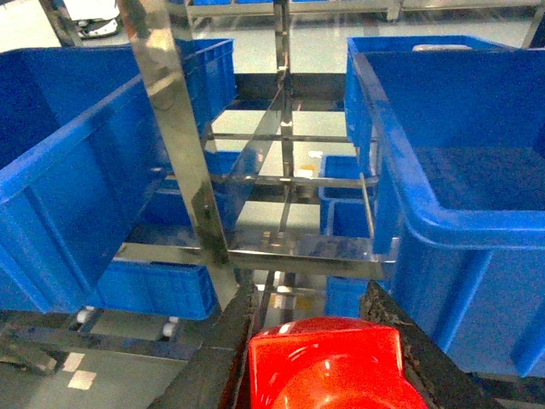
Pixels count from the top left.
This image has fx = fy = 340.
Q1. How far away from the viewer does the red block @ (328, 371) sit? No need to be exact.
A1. It's 66 millimeters away.

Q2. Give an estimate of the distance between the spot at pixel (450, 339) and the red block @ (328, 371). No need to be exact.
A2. The distance is about 235 millimeters.

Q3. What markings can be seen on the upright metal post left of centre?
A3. Scuffs and brownish stains

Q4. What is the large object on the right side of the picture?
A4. It is a blue open-topped plastic bin.

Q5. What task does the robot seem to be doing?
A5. Moving an object between bins

